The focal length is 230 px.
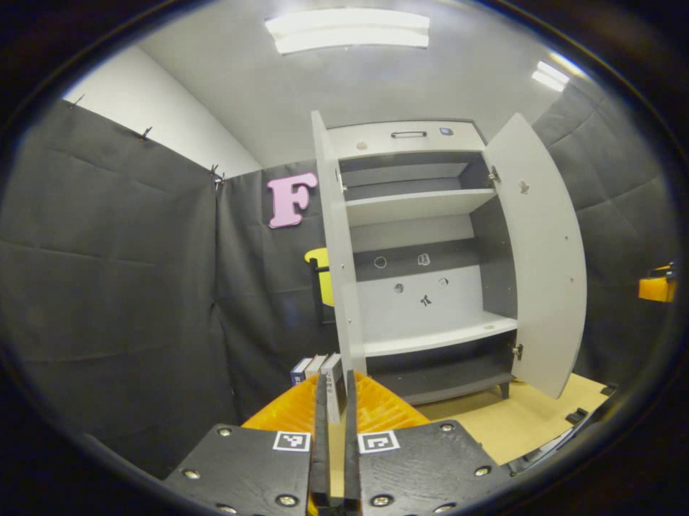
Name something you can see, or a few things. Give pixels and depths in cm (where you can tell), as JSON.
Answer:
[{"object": "shelves", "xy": [418, 204], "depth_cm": 68.6}, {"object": "wooden floor", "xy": [522, 419]}, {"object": "shoe cabinet", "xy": [410, 140], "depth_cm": 61.9}]

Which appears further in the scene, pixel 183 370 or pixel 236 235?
pixel 236 235

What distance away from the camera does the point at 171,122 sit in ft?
3.502

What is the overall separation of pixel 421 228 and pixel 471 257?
10.22 inches

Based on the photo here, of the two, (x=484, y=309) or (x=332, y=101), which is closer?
(x=484, y=309)

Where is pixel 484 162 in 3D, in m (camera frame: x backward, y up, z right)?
(-0.598, 0.361, 0.470)

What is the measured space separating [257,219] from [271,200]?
146mm

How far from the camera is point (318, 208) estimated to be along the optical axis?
3.775ft

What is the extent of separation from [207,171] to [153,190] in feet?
1.577

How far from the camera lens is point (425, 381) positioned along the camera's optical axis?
25.86 inches

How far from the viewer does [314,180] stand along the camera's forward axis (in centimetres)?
117.4

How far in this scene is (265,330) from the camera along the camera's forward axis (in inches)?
42.51

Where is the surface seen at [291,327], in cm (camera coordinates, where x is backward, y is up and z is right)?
(-107.8, -39.3, -26.1)

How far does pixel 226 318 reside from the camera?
1.068 meters

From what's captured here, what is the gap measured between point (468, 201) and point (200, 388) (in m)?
1.431

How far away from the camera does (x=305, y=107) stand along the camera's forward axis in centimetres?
184.6

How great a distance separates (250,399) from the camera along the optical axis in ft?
3.396

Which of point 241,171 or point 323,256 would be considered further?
point 241,171
